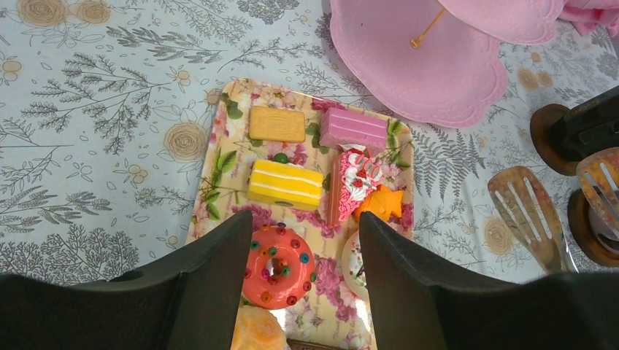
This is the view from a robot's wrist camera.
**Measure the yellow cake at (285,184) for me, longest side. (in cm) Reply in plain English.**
The longest measurement of the yellow cake at (285,184) is around 6.6 cm.

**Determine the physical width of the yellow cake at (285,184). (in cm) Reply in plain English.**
The width of the yellow cake at (285,184) is 3.6 cm.

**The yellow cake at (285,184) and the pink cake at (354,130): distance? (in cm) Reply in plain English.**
The estimated distance from the pink cake at (354,130) to the yellow cake at (285,184) is 9.5 cm.

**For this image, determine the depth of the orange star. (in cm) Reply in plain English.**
From the viewpoint of this photo, the orange star is 31.6 cm away.

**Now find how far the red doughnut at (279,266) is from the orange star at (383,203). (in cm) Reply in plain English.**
The Euclidean distance from the orange star to the red doughnut measures 12.5 cm.

